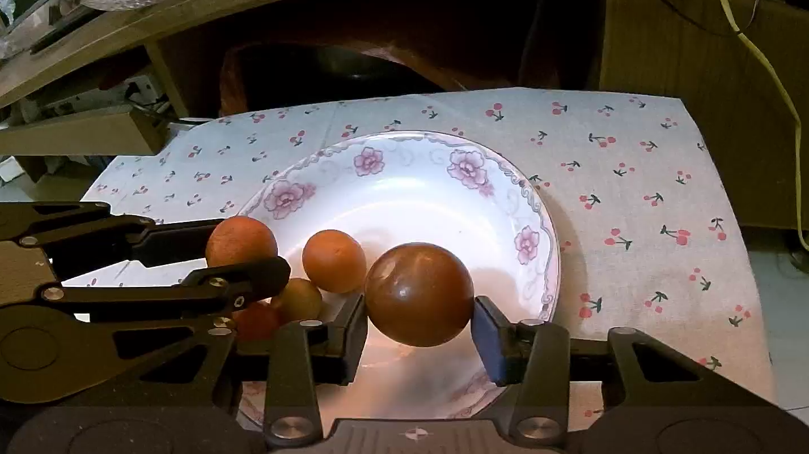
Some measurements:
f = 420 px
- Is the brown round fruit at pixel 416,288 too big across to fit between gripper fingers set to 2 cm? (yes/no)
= yes
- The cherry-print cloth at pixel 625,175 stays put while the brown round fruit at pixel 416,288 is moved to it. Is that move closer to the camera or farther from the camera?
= farther
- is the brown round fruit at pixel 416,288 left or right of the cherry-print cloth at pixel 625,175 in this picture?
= left
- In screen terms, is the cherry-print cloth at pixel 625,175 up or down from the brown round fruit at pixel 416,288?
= up
